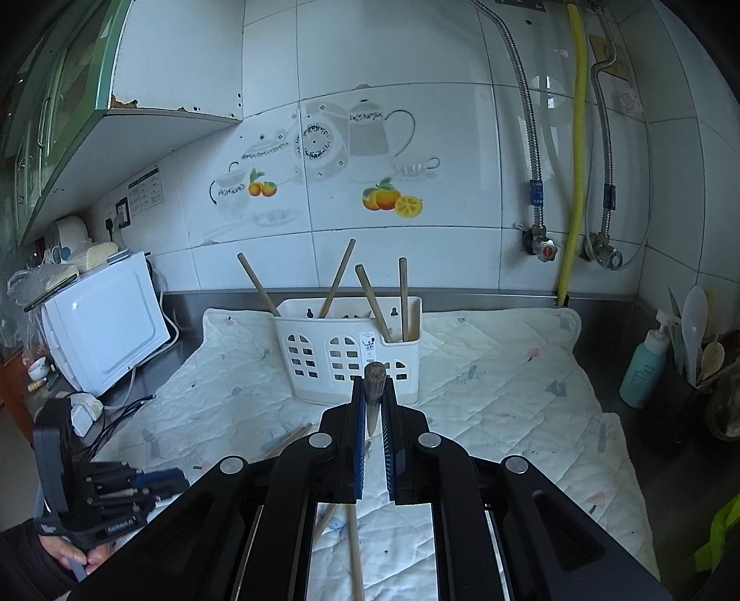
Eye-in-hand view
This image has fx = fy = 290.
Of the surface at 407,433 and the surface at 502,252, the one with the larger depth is the surface at 502,252.
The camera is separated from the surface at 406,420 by 3.6 inches.
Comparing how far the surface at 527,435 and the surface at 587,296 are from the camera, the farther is the surface at 587,296.
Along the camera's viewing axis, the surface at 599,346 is 16.8 inches out.
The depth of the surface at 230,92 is 14.2 inches.
